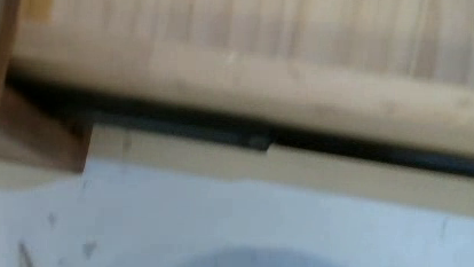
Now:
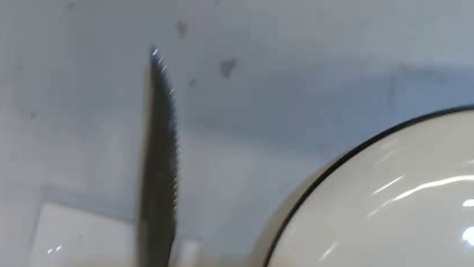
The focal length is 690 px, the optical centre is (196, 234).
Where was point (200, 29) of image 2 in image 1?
[67, 220]
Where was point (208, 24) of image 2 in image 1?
[73, 216]
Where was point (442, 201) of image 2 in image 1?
out of view
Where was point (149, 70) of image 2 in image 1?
[26, 253]
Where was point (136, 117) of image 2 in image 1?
out of view
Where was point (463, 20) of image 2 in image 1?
[265, 214]
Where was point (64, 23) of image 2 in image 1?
out of view
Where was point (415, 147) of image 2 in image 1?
out of view
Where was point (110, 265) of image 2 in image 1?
out of view
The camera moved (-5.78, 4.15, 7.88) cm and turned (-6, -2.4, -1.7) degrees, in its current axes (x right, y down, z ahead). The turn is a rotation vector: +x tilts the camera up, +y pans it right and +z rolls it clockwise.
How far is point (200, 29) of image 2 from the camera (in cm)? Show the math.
Match in image 1: (67, 220)
Lens distortion: small
Without the rotation = (67, 220) rotated by (6, 2.4, 1.7) degrees = (97, 144)
Shift in y = 144 − 29 = 115 px
Pixels from centre = 144 − 234 = -90 px
Depth = (focal length × move down − pixels from centre × move ahead) ÷ shift = (690 × 4.15 − (-90) × 7.88) ÷ 115 = (2863.5 − (-709.2)) ÷ 115 = 3572.7 ÷ 115 = 31.1 cm
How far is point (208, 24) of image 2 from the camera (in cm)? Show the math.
Match in image 1: (73, 216)
Lens distortion: small
Without the rotation = (73, 216) rotated by (6, 2.4, 1.7) degrees = (103, 140)
Shift in y = 140 − 24 = 116 px
Pixels from centre = 140 − 234 = -94 px
Depth = (focal length × move down − pixels from centre × move ahead) ÷ shift = (690 × 4.15 − (-94) × 7.88) ÷ 116 = (2863.5 − (-740.72)) ÷ 116 = 3604.22 ÷ 116 = 31.1 cm
